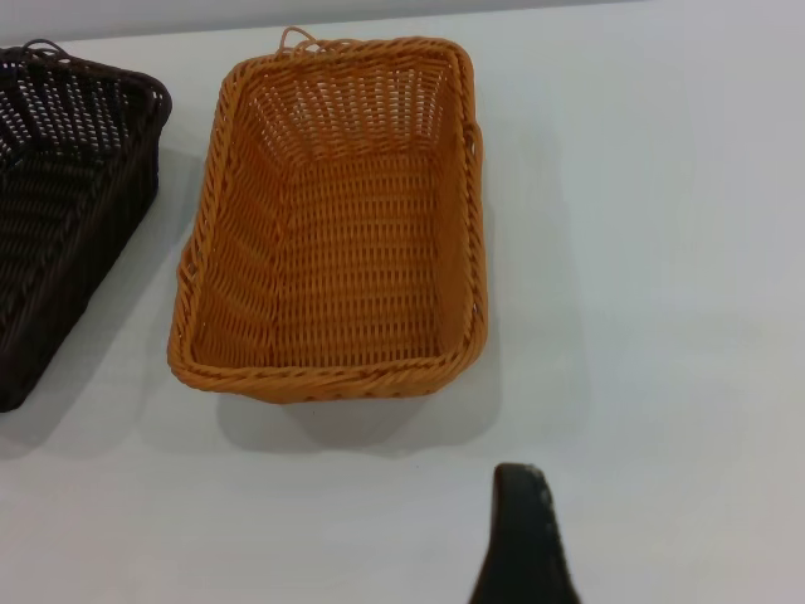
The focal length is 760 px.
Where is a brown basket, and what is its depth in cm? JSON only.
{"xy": [333, 220], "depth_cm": 60.0}
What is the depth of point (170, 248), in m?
0.61
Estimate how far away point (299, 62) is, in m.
0.58
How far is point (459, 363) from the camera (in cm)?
44.2
